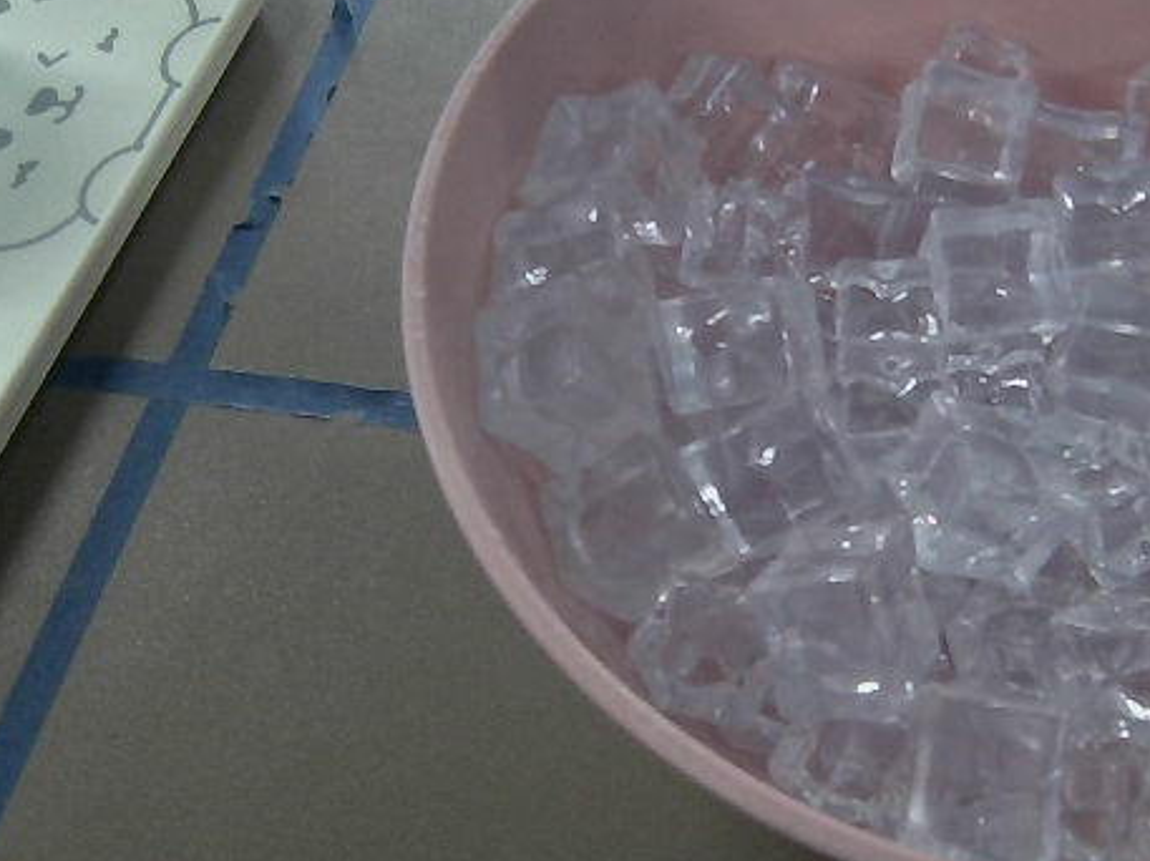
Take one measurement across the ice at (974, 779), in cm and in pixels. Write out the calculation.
Physical span ≈ 2.0 cm
Edge pixels: (914, 774), (1057, 786)
Span in the image = √((1057 − 914)² + (786 − 774)²) = 144 px
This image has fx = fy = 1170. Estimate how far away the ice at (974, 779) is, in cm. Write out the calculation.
Distance from the camera = focal length × physical span ÷ span in the image = 1170 × 2.0 ÷ 144 = 16.2 cm
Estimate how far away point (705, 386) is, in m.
0.200
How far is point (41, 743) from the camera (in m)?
0.238
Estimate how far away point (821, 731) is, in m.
0.174
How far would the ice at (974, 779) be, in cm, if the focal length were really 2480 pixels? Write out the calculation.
Distance from the camera = focal length × physical span ÷ span in the image = 2480 × 2.0 ÷ 144 = 34.4 cm
